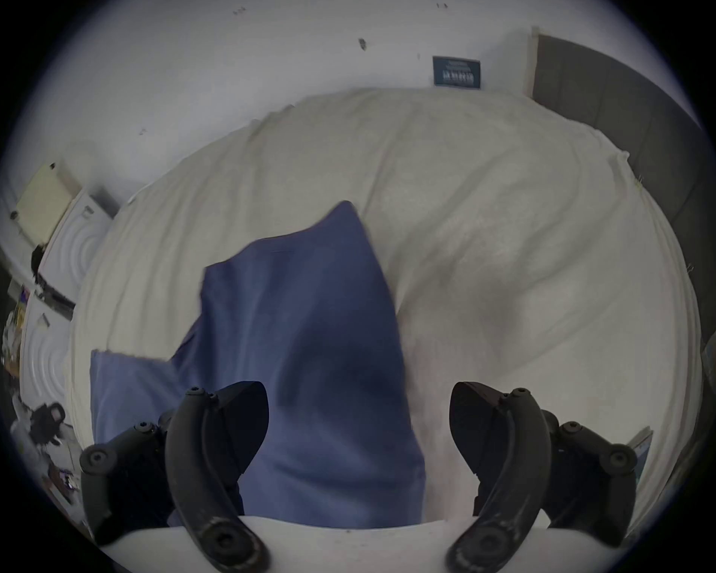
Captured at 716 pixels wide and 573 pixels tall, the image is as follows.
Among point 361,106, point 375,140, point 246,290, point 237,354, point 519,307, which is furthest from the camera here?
point 361,106

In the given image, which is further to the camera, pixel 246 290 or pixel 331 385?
pixel 246 290

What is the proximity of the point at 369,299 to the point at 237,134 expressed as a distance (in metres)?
0.66

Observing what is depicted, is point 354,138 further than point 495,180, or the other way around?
point 354,138

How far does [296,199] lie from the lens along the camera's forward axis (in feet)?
0.71

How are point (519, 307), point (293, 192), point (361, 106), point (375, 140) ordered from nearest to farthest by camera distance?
point (519, 307) → point (293, 192) → point (375, 140) → point (361, 106)

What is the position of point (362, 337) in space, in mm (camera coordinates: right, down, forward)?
(3, 32, 129)

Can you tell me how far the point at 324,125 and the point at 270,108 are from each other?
1.492ft

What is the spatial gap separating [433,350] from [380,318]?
0.04 metres

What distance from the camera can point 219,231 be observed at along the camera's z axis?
0.22m

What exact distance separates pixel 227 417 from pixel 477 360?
137 millimetres

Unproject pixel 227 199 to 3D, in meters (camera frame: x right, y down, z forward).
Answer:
(-0.189, -0.126, 0.256)

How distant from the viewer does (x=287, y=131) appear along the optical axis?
34.5 cm

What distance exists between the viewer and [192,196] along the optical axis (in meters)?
0.31

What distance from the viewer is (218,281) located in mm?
179

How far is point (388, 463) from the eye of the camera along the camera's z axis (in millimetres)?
99

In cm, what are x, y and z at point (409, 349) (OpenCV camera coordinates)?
(3.2, 3.9, 12.7)

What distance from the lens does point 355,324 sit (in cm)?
13.3

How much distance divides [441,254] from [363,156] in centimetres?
17.0

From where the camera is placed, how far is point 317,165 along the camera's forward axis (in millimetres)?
245

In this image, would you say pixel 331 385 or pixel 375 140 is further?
pixel 375 140

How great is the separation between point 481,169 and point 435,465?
0.28 meters

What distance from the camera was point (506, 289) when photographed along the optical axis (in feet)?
0.42
